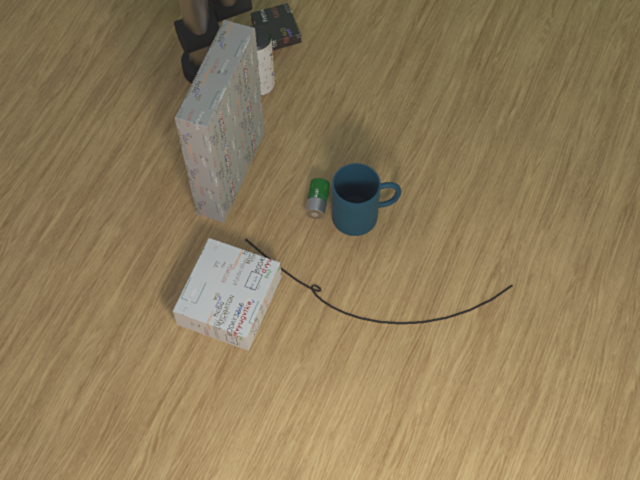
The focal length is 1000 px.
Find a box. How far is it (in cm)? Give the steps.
Position in the image: (222, 120)
Endpoints: (191, 189), (255, 45)
Span in pixels = √((255 - 191)² + (189 - 45)²) = 158 px
Real span ≈ 24.8 cm
Depth = focal length × real span / span in pixels = 1000 × 24.8 / 158 = 157.0 cm
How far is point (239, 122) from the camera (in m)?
1.563
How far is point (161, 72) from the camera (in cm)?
180.1
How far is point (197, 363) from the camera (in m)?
1.541
